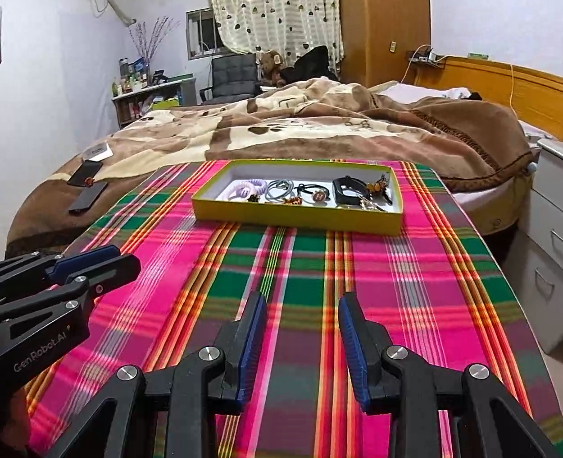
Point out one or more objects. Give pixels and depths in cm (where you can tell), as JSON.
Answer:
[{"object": "brown blanket", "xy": [325, 121], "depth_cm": 106.9}, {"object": "black band", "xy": [350, 187]}, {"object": "shallow yellow-green tray", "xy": [293, 218], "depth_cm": 34.4}]

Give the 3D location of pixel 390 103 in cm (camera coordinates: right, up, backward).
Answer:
(56.2, 66.0, -126.6)

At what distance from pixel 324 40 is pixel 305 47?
20.3cm

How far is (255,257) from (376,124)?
0.904 meters

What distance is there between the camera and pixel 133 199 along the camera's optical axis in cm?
46.4

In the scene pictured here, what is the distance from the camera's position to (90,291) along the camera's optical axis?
126mm

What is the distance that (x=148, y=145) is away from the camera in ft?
3.058

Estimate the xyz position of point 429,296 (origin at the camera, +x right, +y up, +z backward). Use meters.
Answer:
(0.143, -0.065, -0.236)

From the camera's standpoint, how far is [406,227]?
1.099 feet

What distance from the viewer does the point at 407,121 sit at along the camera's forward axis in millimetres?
979

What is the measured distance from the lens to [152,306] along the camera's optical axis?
252mm

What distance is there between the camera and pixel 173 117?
138.7cm

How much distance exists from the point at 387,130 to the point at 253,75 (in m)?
1.886

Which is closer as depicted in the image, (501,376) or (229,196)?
(501,376)

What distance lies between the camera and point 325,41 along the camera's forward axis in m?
2.248

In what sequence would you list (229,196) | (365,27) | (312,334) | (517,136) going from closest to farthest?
(312,334), (229,196), (517,136), (365,27)

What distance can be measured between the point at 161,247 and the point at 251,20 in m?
2.729

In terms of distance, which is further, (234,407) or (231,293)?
(231,293)
